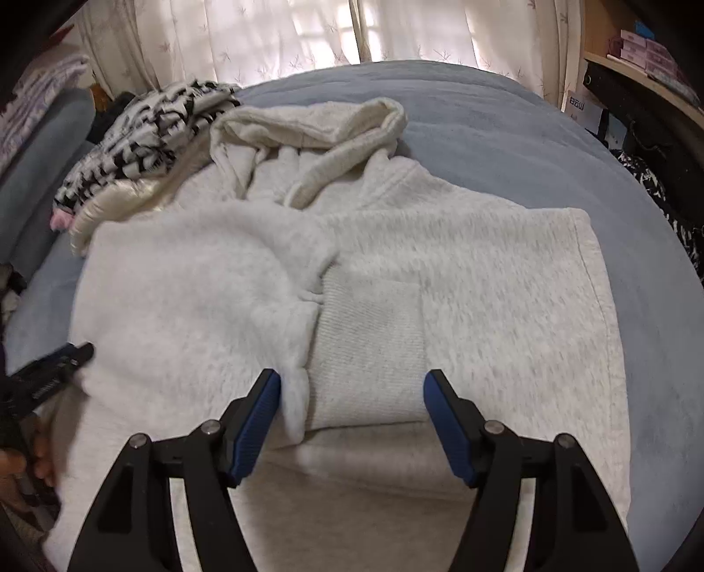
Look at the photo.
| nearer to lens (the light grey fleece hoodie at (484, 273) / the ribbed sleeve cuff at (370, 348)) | ribbed sleeve cuff |
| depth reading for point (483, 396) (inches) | 5 |
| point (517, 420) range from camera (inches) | 4 |
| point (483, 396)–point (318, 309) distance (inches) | 4 |
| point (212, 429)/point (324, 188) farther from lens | point (324, 188) |
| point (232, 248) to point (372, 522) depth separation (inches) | 3 |
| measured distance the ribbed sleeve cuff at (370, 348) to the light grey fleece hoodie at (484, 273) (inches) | 4 |
